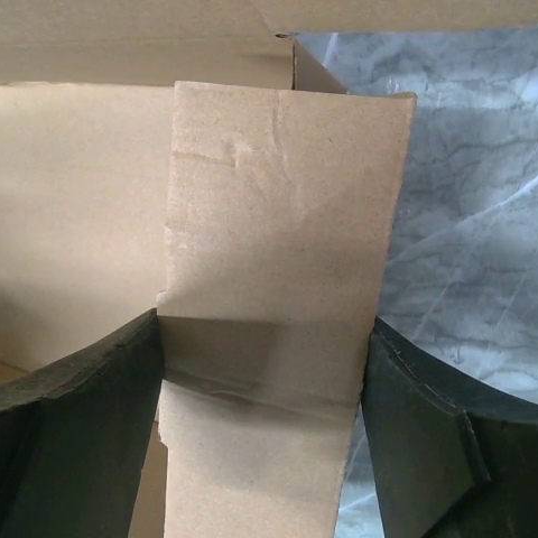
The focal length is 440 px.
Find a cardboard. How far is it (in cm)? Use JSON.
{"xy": [280, 218], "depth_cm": 12.0}
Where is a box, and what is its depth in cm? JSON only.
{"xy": [54, 128], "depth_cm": 22.1}
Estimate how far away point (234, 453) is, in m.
0.14
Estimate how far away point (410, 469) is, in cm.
8.5
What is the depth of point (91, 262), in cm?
23.9
